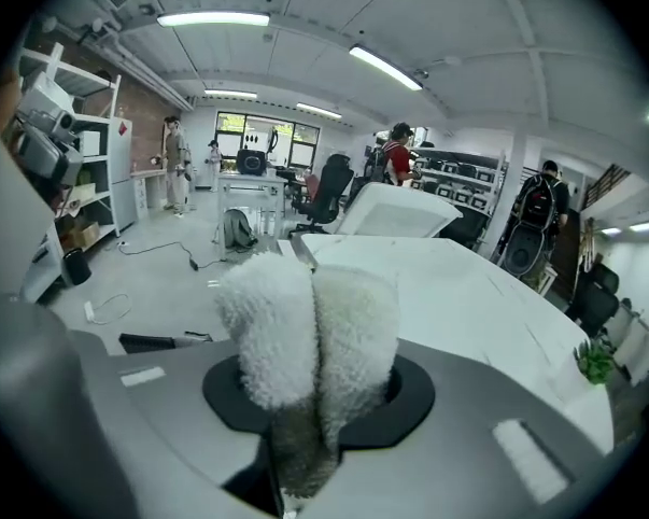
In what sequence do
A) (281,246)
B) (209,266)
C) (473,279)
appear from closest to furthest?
1. (473,279)
2. (281,246)
3. (209,266)

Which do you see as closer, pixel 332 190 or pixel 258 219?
pixel 332 190

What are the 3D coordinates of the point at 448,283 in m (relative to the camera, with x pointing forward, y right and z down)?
(0.269, 0.237, 0.049)

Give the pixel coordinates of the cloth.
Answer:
(310, 328)

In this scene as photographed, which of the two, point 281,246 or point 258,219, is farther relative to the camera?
point 258,219

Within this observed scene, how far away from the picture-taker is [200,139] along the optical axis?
11.466ft

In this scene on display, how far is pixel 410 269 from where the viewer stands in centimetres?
29.1

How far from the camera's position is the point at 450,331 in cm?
16.1

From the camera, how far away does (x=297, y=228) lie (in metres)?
2.45

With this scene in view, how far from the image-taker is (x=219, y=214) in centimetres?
123.6

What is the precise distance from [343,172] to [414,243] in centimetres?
155.5

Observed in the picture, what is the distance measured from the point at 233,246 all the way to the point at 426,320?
1907 millimetres

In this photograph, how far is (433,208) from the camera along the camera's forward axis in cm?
37.1

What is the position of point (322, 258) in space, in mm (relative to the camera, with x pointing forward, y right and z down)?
(261, -3, -1)

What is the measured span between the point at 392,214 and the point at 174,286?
4.946ft

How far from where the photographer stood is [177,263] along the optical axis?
4.005ft

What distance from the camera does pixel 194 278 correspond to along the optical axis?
114.1 centimetres

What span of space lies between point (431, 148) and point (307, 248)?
3457 mm
